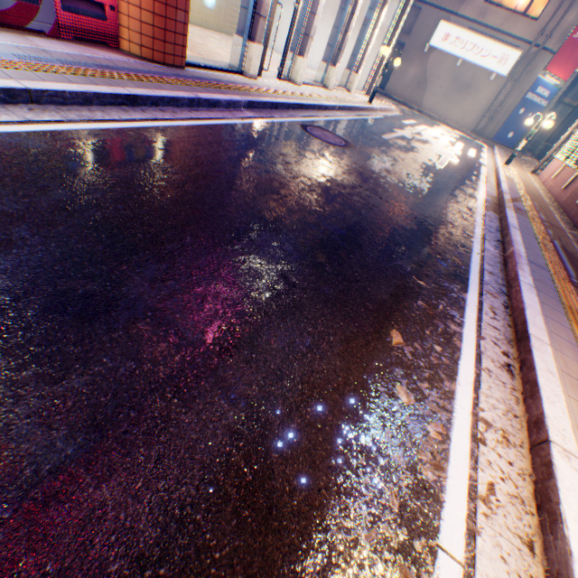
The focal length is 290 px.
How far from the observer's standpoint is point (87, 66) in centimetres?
468

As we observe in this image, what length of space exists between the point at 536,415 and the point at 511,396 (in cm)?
27

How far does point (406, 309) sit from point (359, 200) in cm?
256

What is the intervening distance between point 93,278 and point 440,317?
3276mm

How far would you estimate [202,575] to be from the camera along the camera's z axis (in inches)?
47.5

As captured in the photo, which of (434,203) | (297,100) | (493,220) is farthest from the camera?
(297,100)

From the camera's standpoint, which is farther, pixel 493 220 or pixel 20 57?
pixel 493 220

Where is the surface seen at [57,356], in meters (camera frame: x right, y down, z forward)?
(-1.31, 0.38, 1.63)

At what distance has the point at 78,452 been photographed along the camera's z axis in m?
1.36

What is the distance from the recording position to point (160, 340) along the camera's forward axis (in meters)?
1.90

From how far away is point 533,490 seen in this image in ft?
6.43

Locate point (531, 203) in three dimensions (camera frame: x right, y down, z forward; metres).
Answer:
(7.53, -2.65, 8.97)

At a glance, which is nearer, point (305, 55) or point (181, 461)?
point (181, 461)

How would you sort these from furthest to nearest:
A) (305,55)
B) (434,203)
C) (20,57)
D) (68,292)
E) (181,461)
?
1. (305,55)
2. (434,203)
3. (20,57)
4. (68,292)
5. (181,461)

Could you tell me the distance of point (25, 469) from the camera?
126 centimetres

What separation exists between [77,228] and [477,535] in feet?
11.4

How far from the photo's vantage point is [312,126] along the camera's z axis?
7750 millimetres

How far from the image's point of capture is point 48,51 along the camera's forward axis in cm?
460

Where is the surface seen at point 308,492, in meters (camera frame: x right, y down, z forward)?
(0.10, 1.09, 1.55)

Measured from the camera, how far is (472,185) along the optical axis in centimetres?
911

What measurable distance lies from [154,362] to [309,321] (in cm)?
123

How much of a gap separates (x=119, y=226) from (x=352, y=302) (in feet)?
7.40
